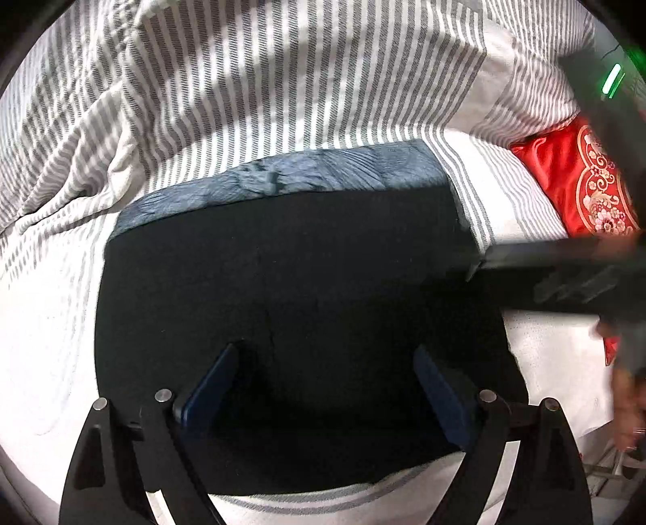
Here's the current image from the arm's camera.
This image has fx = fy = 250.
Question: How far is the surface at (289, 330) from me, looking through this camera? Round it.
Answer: 11 cm

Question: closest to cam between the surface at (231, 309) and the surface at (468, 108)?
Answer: the surface at (231, 309)

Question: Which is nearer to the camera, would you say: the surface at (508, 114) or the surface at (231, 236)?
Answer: the surface at (231, 236)

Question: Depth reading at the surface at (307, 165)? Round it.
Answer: 13 cm

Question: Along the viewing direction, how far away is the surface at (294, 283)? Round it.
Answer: 12 cm

